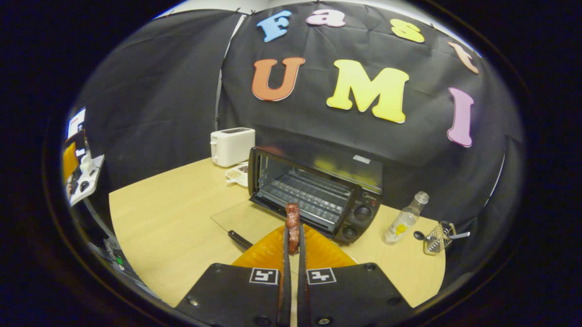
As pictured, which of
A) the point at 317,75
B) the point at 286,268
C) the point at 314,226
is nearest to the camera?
the point at 286,268

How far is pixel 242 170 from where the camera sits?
68.1 centimetres

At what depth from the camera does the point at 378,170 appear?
1.264 ft

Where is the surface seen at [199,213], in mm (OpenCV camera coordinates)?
(-290, 179, 402)

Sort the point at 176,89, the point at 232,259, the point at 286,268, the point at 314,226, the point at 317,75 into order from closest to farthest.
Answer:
the point at 286,268 → the point at 232,259 → the point at 314,226 → the point at 317,75 → the point at 176,89

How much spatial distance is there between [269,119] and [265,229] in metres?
0.61

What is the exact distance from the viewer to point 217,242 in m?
0.31

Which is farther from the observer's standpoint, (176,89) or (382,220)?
(176,89)

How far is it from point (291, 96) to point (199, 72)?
658mm

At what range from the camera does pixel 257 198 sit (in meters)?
0.46

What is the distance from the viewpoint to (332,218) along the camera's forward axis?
1.306 ft

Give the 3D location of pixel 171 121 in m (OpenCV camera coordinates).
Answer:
(-0.848, -0.343, 0.821)

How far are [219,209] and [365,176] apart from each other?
0.44 m

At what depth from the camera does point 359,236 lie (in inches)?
12.28

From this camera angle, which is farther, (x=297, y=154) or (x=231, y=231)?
(x=297, y=154)

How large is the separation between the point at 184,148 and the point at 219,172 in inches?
19.57

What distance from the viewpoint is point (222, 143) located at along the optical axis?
644 mm

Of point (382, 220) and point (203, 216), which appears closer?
point (203, 216)

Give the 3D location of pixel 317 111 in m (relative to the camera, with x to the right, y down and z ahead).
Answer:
(0.122, -0.270, 0.668)

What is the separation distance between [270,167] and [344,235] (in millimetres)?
318

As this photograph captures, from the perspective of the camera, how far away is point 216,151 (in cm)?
66.8

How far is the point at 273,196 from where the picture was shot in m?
0.48

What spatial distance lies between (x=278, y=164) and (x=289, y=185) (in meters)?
0.09
